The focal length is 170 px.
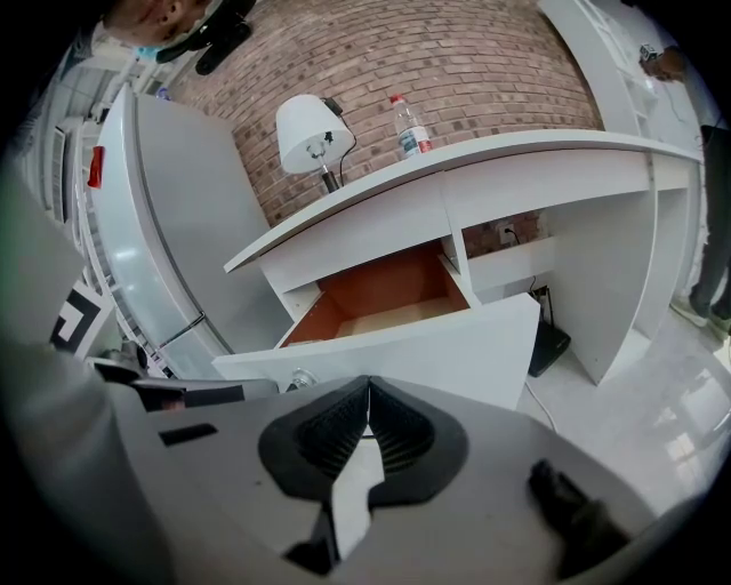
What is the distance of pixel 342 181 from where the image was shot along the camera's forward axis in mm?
684

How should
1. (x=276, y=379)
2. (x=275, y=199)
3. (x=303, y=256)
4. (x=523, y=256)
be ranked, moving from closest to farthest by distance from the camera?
(x=276, y=379) → (x=303, y=256) → (x=523, y=256) → (x=275, y=199)

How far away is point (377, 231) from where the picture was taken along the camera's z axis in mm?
223

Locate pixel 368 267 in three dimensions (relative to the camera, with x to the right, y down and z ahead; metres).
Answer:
(-0.002, -0.045, 0.361)

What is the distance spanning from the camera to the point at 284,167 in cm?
40.0

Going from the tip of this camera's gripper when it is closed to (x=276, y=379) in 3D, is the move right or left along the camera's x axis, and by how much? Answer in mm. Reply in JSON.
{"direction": "left", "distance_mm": 71}

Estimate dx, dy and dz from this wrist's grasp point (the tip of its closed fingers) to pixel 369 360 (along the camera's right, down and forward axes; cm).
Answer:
(0.7, -0.7, 0.0)

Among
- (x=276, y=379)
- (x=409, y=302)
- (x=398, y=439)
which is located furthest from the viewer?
(x=409, y=302)

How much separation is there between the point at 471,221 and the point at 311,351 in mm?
237

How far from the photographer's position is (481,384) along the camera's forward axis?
9.7 centimetres

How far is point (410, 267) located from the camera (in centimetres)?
34.1

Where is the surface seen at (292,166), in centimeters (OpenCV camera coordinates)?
(-22.5, -36.3, 42.2)

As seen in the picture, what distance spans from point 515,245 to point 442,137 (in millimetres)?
626

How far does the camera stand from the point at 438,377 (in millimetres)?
100

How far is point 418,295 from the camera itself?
36.3cm

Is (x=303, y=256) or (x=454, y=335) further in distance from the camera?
(x=303, y=256)

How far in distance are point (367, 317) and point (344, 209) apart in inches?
10.17

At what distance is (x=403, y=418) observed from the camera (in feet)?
0.225

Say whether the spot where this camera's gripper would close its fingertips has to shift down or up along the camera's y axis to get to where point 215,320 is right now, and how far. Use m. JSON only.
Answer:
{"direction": "down", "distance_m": 0.032}

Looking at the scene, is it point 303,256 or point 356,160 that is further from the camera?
point 356,160

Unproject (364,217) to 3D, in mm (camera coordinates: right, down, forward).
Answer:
(-6, -94, 217)

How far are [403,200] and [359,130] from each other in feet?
2.310

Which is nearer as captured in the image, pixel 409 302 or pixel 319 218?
pixel 319 218

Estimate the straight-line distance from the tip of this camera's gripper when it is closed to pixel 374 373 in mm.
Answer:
11

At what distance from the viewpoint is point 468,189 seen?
7.13 inches

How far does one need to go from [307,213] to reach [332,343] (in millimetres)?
134

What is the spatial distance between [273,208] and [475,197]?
88.9 cm
